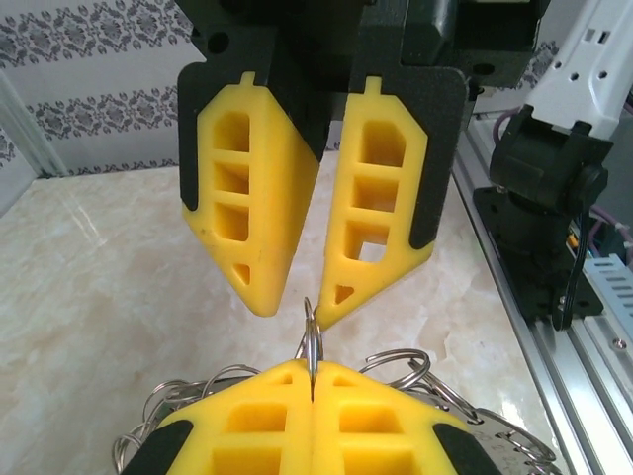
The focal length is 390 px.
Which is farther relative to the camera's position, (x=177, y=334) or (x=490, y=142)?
(x=490, y=142)

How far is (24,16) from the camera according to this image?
58.3 centimetres

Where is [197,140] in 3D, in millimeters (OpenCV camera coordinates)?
(-30, -27, 103)

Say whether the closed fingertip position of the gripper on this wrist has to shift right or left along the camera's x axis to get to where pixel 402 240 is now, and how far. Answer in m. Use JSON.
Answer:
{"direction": "right", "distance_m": 0.021}

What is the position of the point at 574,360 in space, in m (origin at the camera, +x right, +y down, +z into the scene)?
(0.225, 0.102, 0.328)

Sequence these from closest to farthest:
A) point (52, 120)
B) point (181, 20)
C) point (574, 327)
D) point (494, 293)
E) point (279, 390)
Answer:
point (279, 390), point (574, 327), point (494, 293), point (181, 20), point (52, 120)

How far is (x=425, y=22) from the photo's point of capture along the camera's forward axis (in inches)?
3.23

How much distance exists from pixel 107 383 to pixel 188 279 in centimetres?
13.7

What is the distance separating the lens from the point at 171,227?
53.9 cm

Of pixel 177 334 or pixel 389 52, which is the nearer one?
pixel 389 52

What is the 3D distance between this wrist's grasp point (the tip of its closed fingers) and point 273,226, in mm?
42

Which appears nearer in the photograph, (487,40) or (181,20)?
(487,40)

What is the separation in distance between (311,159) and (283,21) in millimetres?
45

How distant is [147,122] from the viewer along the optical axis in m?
0.694

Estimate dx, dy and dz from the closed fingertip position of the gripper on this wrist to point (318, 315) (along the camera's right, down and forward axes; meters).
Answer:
(0.002, -0.015, 0.009)

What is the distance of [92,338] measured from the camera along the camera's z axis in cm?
41.6

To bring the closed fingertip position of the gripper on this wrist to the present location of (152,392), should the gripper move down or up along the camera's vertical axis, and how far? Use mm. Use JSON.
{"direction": "down", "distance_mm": 104}

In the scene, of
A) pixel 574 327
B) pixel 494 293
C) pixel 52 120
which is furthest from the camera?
pixel 52 120

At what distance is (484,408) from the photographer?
311 millimetres

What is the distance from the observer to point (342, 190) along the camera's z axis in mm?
94

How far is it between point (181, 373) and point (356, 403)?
13.39 inches

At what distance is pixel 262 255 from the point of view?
106 mm

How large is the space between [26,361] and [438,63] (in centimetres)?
48.7

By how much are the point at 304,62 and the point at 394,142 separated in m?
0.043

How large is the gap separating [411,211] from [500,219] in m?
0.394

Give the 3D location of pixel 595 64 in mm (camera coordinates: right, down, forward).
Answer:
(216, -133, 291)

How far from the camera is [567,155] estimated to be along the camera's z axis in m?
0.310
